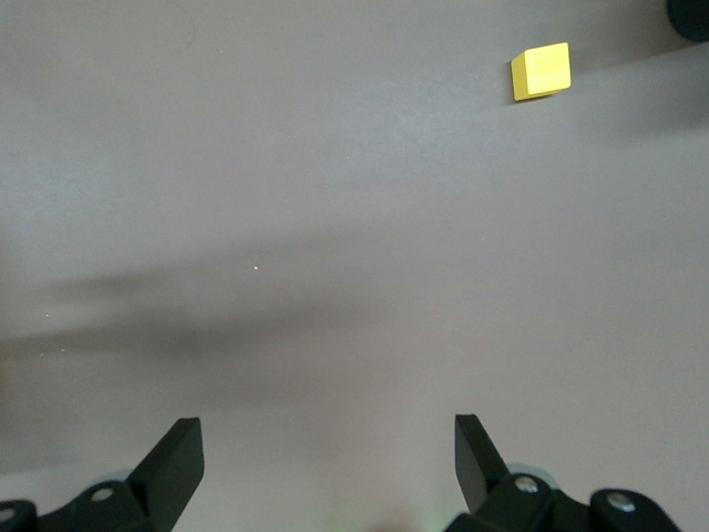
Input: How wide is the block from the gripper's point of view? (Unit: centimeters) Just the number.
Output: 6.4
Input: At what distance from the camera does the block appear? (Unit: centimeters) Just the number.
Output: 49.1
